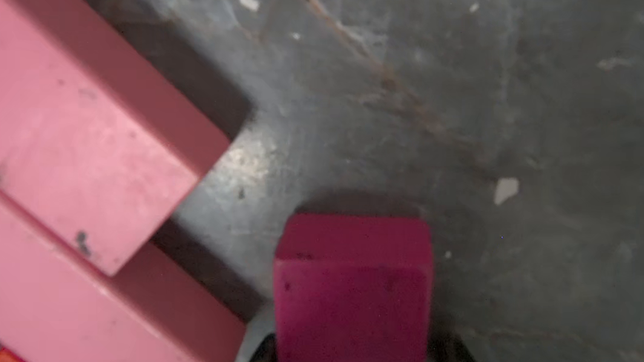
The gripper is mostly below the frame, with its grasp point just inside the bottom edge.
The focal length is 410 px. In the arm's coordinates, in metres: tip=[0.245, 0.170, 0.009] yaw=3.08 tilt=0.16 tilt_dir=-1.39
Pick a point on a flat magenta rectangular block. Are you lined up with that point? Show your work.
Flat magenta rectangular block: pixel (353, 301)
Going straight down, the gripper lands at: (369, 355)
Offset right in the picture: about -0.003 m
Offset up in the picture: about 0.026 m
Picture right, in the arm's axes = (cos(yaw), sin(yaw)) = (cos(3.08), sin(3.08)) = (-0.998, 0.062)
Picture up, in the arm's axes = (-sin(yaw), cos(yaw)) = (-0.062, -0.998)
Move = offset right * picture right + offset up * picture up = -0.003 * (-0.998, 0.062) + 0.026 * (-0.062, -0.998) = (0.001, -0.026) m
Goal = tip + move = (0.245, 0.170) + (0.001, -0.026) = (0.246, 0.144) m
Length of the move = sqrt(0.001^2 + (-0.026)^2) = 0.026 m
Lined up (within 0.02 m)? 0.026 >= 0.02, so no
